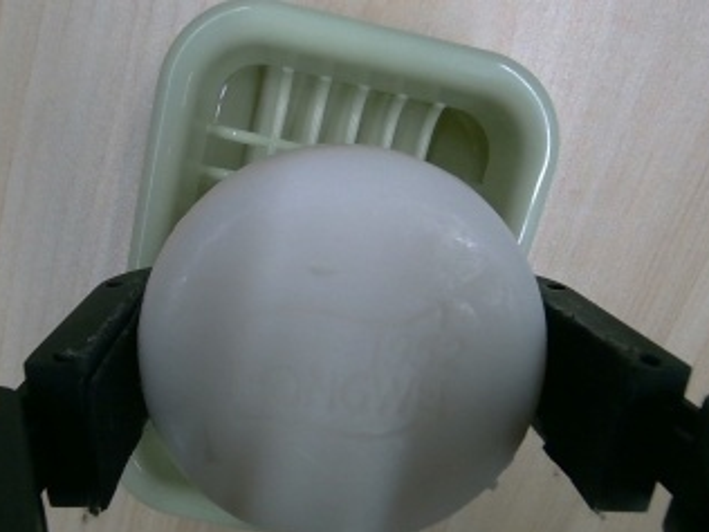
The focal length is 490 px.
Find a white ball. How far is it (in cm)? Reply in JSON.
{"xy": [342, 326], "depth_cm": 6.9}
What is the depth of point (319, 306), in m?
0.07
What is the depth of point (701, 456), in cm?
6.0
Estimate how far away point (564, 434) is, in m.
0.08
